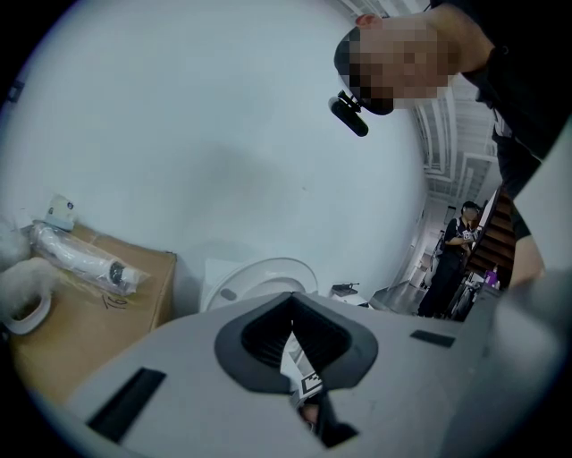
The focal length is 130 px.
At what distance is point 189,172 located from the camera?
0.336 meters

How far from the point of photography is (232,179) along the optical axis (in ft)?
1.348

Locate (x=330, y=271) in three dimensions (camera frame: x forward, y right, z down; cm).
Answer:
(83.2, 27.3, 28.6)

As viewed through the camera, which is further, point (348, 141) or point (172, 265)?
point (348, 141)

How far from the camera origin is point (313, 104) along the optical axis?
45.8cm

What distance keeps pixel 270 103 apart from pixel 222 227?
0.480 meters

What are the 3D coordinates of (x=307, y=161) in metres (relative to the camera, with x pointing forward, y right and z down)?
(0.527, 0.078, -0.276)

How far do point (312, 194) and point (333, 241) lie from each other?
329mm

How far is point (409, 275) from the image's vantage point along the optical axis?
3.581 meters

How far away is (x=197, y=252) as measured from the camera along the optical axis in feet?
1.348

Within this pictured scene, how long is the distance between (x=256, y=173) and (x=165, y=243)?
389 millimetres

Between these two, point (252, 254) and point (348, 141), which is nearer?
point (252, 254)

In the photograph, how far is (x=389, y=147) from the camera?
84.0 centimetres

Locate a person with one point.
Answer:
(453, 260)

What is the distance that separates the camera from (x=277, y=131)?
431 mm

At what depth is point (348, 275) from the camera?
983 mm

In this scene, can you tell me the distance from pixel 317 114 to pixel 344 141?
203mm

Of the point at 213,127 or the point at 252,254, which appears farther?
the point at 252,254
